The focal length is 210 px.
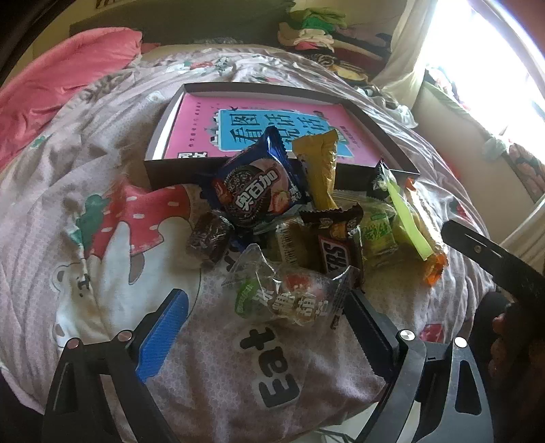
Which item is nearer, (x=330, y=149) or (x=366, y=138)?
(x=330, y=149)

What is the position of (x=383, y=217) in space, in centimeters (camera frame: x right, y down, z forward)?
(9.6, -1.3, 15.6)

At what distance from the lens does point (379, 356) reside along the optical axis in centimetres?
6.5

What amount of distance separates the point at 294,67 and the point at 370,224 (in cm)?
74.0

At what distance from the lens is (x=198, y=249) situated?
0.124 meters

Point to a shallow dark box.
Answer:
(385, 136)

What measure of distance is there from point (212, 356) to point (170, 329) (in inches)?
1.41

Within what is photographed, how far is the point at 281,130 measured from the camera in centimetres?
25.0

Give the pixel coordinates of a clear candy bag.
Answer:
[286,296]

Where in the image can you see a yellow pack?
(318, 170)

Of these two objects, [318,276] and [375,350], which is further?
[318,276]

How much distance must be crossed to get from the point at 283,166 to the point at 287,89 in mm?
264

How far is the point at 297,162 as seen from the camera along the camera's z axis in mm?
160

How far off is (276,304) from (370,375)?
0.302 feet

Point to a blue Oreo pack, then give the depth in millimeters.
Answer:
[259, 191], 140 millimeters

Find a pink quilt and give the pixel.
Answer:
[58,89]

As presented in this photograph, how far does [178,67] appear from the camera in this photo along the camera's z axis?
15.29 inches

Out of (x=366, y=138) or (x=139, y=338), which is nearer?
(x=139, y=338)

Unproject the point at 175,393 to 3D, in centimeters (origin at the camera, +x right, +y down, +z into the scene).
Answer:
(-5.5, 9.4, 8.8)

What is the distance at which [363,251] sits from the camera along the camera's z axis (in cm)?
15.2

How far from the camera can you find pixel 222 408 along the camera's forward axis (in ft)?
0.294

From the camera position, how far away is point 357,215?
0.118m
